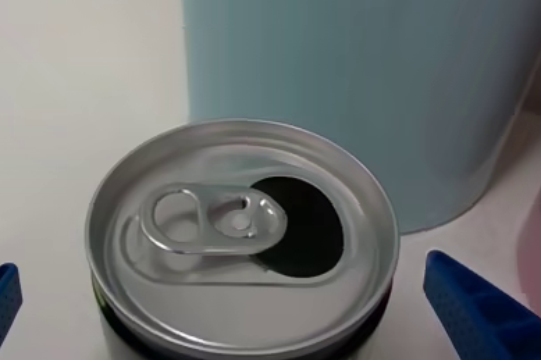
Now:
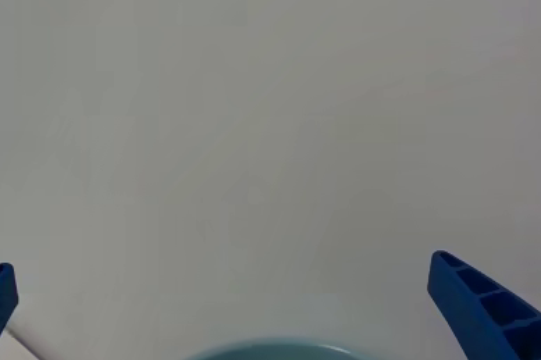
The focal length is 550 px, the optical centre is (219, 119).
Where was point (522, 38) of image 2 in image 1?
out of view
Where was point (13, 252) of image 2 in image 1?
out of view
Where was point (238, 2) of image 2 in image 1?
out of view
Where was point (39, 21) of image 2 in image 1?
out of view
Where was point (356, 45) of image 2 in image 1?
out of view
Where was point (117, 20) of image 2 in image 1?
out of view
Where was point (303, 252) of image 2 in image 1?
out of view
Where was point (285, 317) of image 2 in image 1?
out of view
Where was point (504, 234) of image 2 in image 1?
out of view
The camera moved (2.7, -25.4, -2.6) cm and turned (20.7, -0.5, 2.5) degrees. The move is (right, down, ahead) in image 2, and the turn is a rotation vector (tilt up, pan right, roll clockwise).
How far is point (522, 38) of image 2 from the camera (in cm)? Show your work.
In image 1: out of view, so can't triangulate
Depth ≈ 20.3 cm
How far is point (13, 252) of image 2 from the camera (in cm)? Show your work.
In image 1: out of view, so can't triangulate
Depth ≈ 59.9 cm
